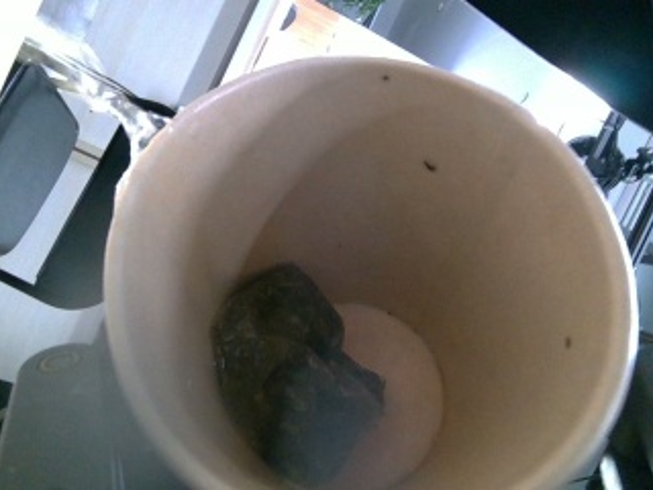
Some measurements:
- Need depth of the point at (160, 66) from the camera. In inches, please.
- approximately 54.2 in
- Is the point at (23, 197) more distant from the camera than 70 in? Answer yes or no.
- no
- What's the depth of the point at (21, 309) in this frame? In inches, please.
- approximately 55.3 in
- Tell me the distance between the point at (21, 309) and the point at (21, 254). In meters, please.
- approximately 0.433 m
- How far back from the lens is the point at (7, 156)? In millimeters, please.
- approximately 838 mm
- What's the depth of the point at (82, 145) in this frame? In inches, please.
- approximately 51.6 in
